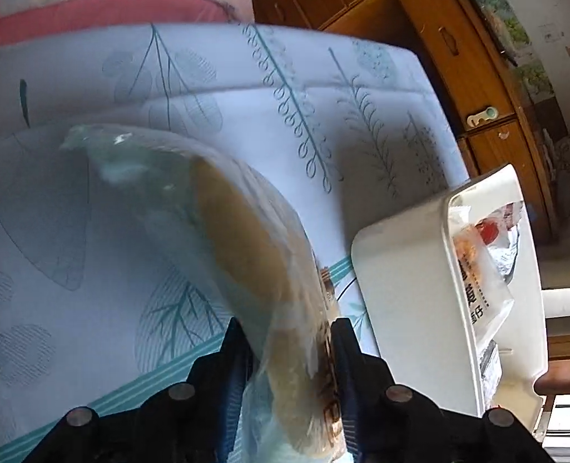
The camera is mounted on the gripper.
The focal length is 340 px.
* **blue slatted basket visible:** No
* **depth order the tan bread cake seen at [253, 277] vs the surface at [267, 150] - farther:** surface at [267, 150]
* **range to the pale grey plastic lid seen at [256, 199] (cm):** Not in frame
